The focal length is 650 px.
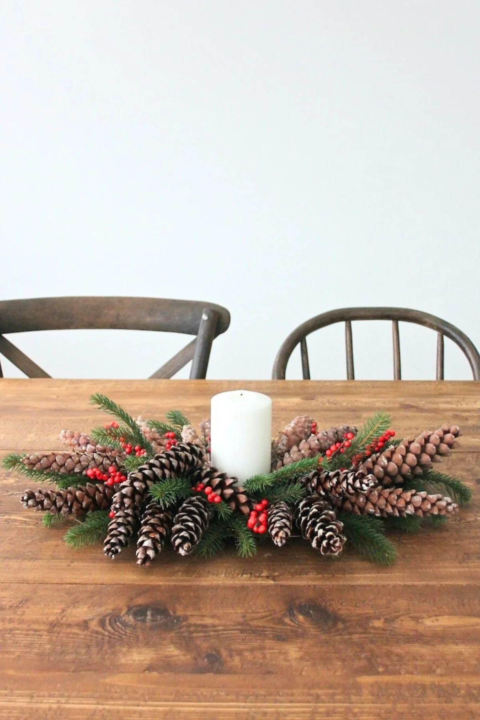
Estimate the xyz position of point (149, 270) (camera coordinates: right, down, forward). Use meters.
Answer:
(-0.37, -0.36, 2.61)

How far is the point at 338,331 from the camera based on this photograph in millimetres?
2660

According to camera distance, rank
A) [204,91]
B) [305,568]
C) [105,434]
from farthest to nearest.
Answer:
1. [204,91]
2. [105,434]
3. [305,568]

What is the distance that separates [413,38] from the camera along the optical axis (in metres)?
2.44

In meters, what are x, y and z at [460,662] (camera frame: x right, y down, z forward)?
(0.15, 0.21, 0.45)

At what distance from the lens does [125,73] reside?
8.05 ft

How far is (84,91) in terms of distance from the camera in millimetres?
2477

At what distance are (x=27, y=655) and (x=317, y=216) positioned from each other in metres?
2.30

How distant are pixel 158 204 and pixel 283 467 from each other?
2105mm

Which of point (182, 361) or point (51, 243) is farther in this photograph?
point (51, 243)

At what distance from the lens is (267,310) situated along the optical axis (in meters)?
2.64

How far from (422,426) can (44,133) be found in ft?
6.92

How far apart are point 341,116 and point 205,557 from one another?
89.1 inches

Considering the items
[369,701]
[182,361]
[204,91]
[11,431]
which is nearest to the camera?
[369,701]

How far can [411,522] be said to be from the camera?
61 centimetres

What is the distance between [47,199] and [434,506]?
234 cm

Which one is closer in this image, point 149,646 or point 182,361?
point 149,646

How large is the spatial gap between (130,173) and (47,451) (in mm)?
1905

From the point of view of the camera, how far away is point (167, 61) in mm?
2441

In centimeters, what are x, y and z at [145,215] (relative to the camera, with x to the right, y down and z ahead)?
(-37, -57, 257)

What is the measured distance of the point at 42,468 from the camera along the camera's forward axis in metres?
0.63

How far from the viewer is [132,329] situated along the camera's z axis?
1.41 meters

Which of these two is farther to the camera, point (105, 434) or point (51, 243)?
point (51, 243)
